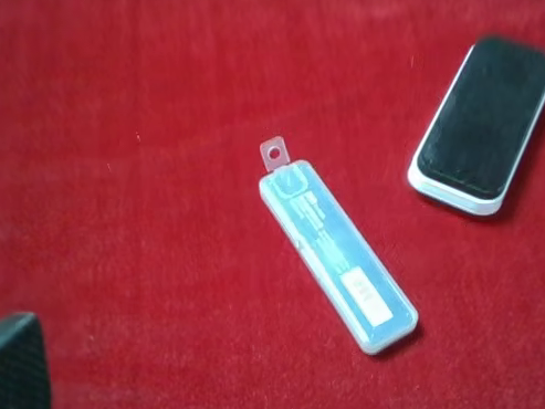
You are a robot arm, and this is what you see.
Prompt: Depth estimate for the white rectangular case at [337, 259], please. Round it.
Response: 15 inches

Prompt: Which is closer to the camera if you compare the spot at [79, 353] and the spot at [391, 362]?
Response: The spot at [79, 353]

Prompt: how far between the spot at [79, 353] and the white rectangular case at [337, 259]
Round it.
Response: 11 inches

